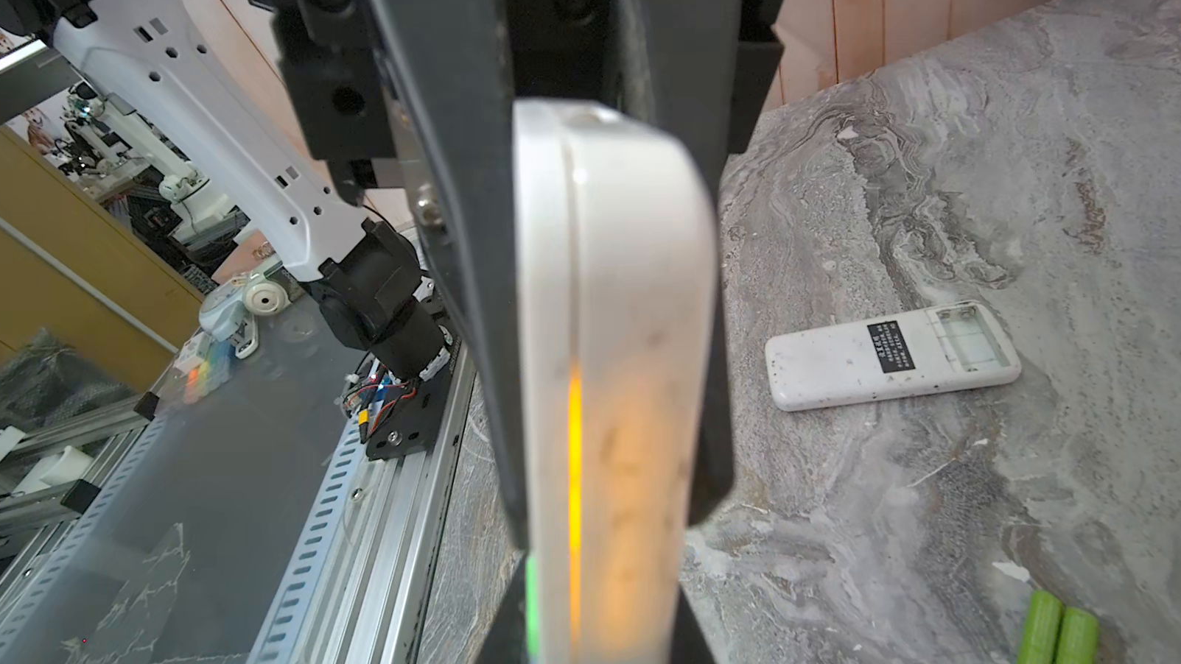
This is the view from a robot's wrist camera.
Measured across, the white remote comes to 52 mm.
